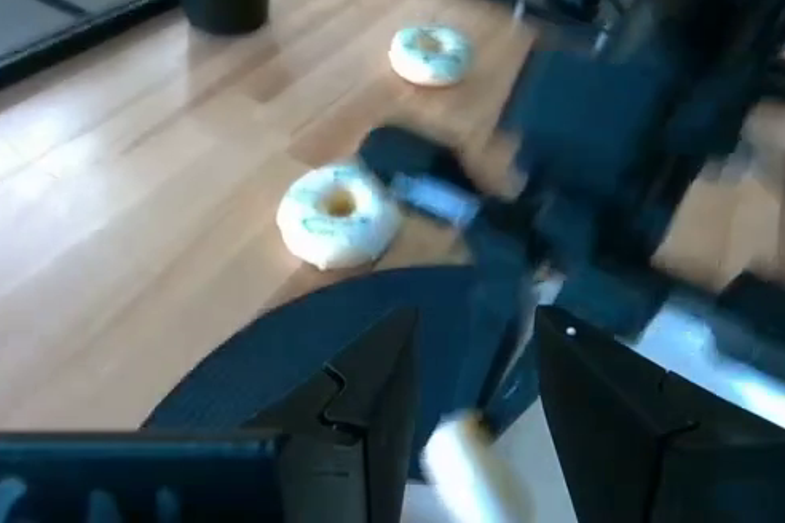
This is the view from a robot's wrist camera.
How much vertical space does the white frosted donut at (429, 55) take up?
approx. 3.1 cm
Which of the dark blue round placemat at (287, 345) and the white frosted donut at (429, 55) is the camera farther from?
the white frosted donut
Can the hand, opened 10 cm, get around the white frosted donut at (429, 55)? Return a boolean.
true
